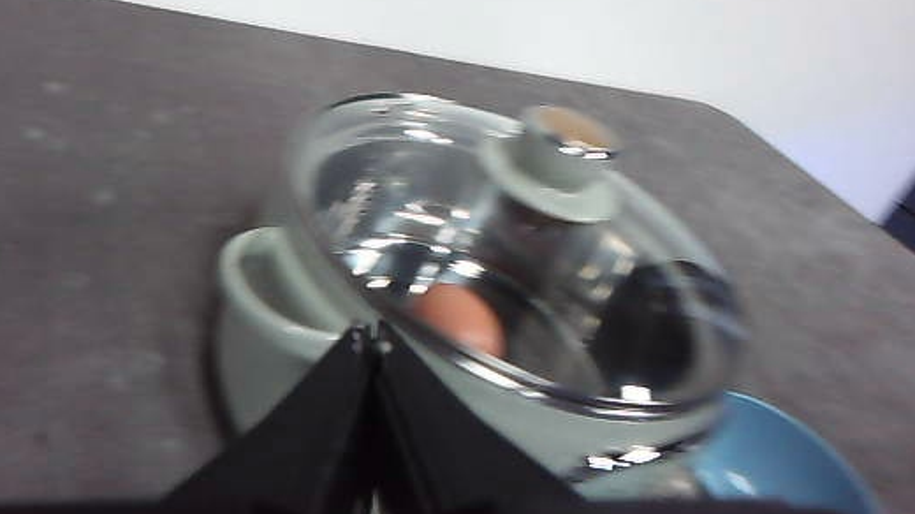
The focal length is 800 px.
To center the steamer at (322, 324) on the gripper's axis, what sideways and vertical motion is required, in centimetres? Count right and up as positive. -1.9, -9.1
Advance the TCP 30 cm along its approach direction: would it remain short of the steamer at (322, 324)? no
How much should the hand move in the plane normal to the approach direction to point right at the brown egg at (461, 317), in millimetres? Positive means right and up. +47, -134
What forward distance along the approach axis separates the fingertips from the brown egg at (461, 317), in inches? 9.6
